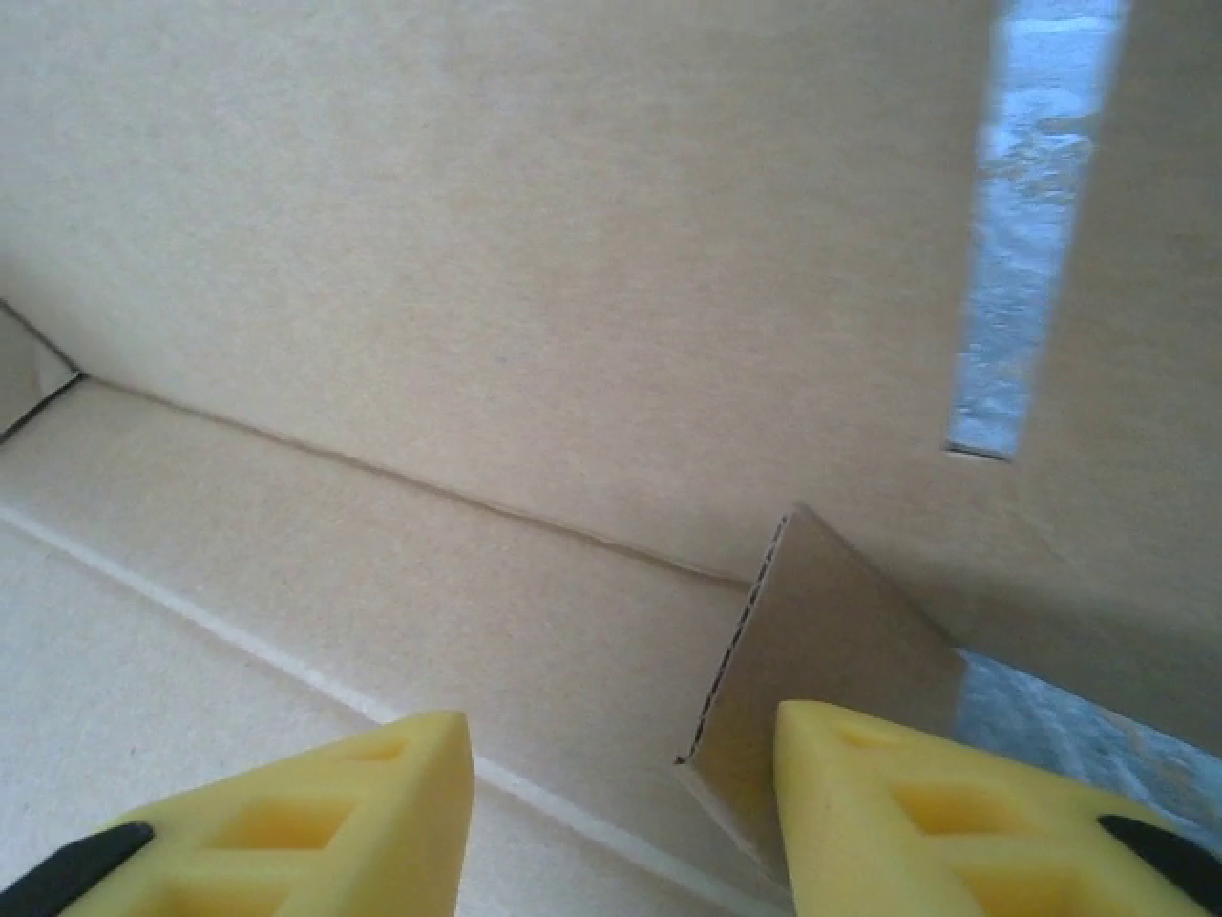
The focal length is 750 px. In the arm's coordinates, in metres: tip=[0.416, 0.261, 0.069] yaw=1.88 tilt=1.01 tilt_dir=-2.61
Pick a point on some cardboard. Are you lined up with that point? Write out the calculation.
Cardboard: pixel (829, 631)
Where the gripper would land if lowered straight down: (713, 787)
Offset right in the picture ≈ 0.026 m
Offset up in the picture ≈ 0.017 m
Picture right, in the arm's axes = (cos(yaw), sin(yaw)) = (cos(1.88), sin(1.88)) = (-0.304, 0.953)
Picture up, in the arm's axes = (-sin(yaw), cos(yaw)) = (-0.953, -0.304)
Move = offset right × picture right + offset up × picture up = 0.026 × (-0.304, 0.953) + 0.017 × (-0.953, -0.304) = (-0.024, 0.020) m
New position = tip + move = (0.416, 0.261) + (-0.024, 0.020) = (0.392, 0.281) m
Distance to move = √((-0.024)² + 0.020²) = 0.031 m
Lined up (within 0.02 m)? 0.031 ≥ 0.02, so no
